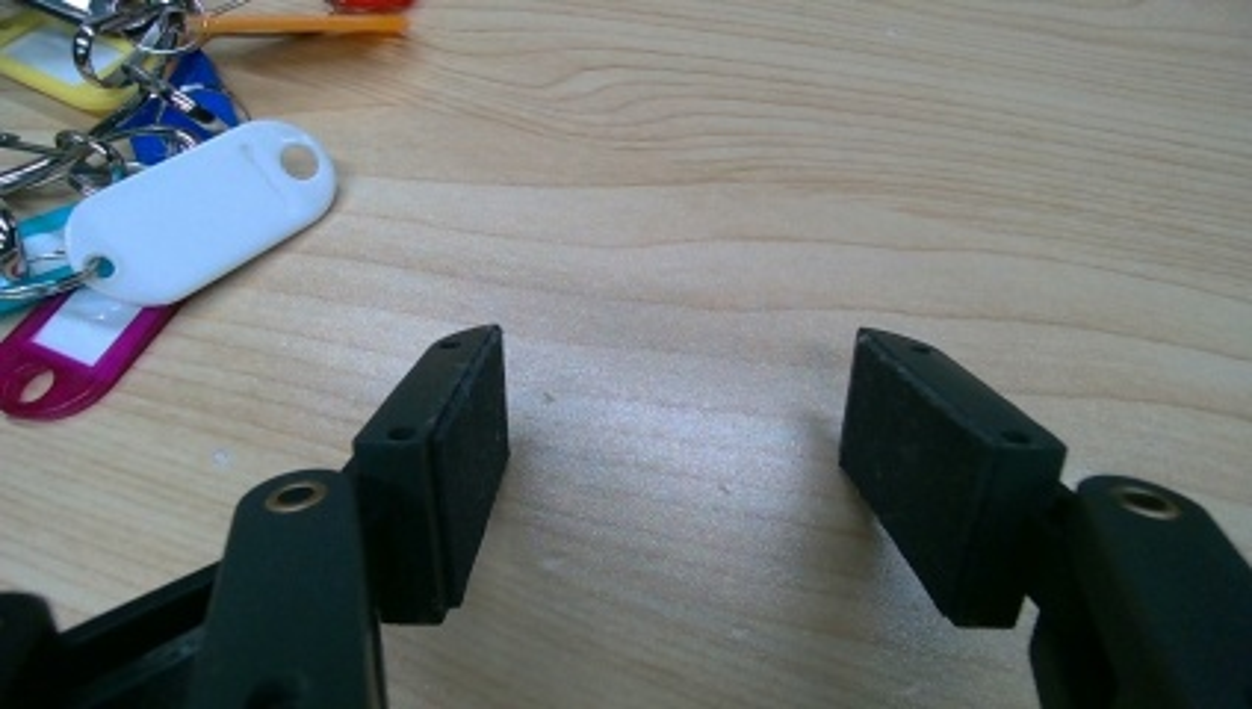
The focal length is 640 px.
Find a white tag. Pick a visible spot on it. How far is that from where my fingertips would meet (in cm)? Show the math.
Where the fingertips would meet: at (675, 391), depth ≈ 11.2 cm
White tag: at (193, 217), depth ≈ 11.8 cm
Forward = object depth - fingertip depth = 11.8 - 11.2 = 0.6 cm
Right of the fingertips ≈ -8.9 cm
Down from the fingertips ≈ -3.2 cm
Total distance = √(forward² + right² + down²) = √(0.6² + (-8.9)² + (-3.2)²) = 9.5 cm
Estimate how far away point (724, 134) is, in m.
0.145
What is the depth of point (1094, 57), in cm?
15.8
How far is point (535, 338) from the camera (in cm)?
12.0
